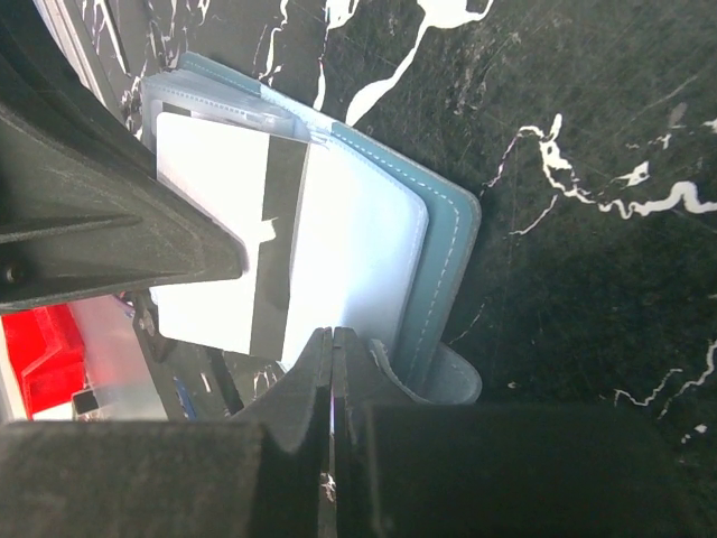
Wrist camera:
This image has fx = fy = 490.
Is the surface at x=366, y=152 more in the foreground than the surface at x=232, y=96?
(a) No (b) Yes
b

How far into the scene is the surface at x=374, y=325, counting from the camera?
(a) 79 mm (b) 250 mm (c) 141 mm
c

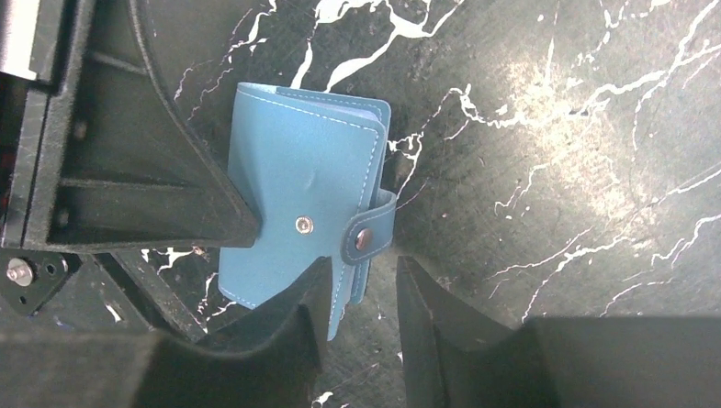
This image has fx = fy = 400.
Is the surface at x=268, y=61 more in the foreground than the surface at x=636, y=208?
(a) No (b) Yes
a

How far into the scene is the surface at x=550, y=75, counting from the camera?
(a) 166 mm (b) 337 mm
a

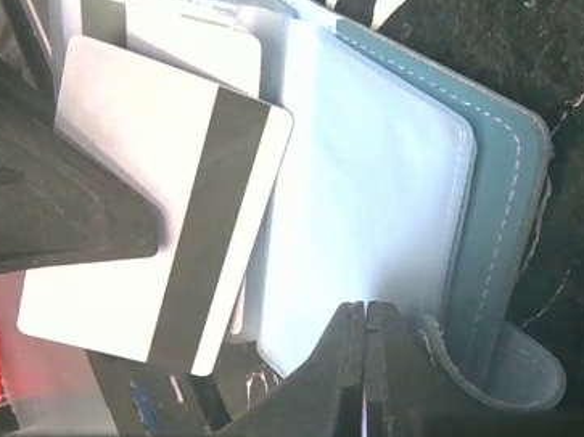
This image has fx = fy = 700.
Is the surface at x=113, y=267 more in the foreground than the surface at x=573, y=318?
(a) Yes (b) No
b

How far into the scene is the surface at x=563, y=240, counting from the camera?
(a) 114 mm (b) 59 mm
a

